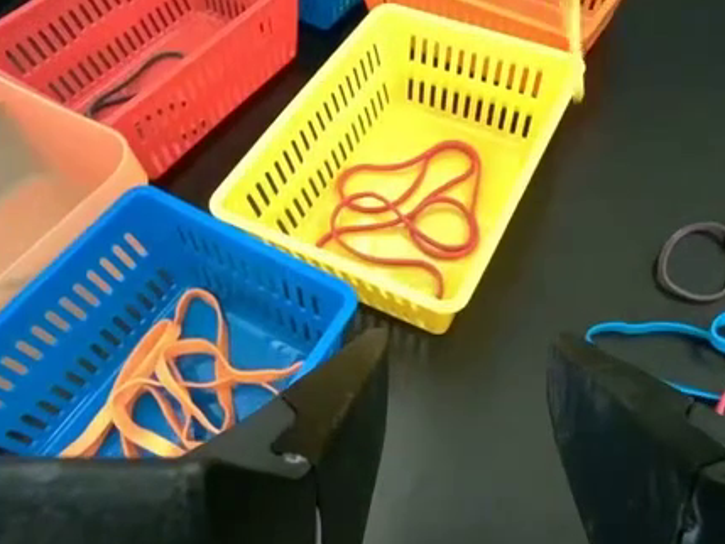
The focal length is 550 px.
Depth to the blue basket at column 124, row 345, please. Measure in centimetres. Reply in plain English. Relative to the camera, the blue basket at column 124, row 345 sits at a depth of 25.9cm.
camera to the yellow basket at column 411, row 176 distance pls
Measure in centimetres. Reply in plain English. Looking through the camera, the yellow basket at column 411, row 176 is about 29.4cm away.
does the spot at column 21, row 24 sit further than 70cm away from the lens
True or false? False.
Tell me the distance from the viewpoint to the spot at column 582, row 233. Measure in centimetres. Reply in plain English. The picture puts the spot at column 582, row 233 at a depth of 26.8cm.
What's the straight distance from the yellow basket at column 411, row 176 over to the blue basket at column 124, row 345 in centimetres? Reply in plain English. Going straight from the yellow basket at column 411, row 176 to the blue basket at column 124, row 345 covers 16.2cm.
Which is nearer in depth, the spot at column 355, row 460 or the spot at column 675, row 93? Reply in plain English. Out of the spot at column 355, row 460 and the spot at column 675, row 93, closest to the camera is the spot at column 355, row 460.
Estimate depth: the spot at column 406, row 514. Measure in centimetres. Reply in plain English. From where the picture was taken, the spot at column 406, row 514 is about 21.2cm away.
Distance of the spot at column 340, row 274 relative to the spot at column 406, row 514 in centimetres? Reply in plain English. The distance of the spot at column 406, row 514 from the spot at column 340, row 274 is about 9.7cm.
